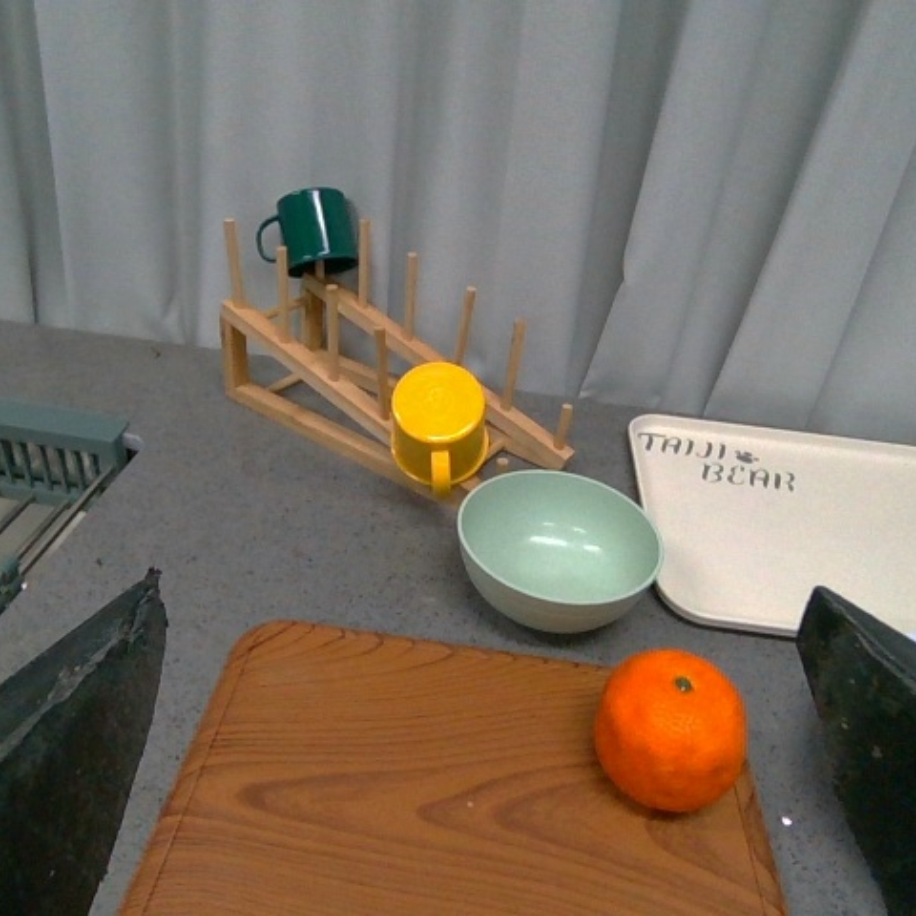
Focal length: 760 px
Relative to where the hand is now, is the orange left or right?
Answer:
right
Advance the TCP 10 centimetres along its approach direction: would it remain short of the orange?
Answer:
yes
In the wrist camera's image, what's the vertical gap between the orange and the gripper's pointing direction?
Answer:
down 21.6 centimetres
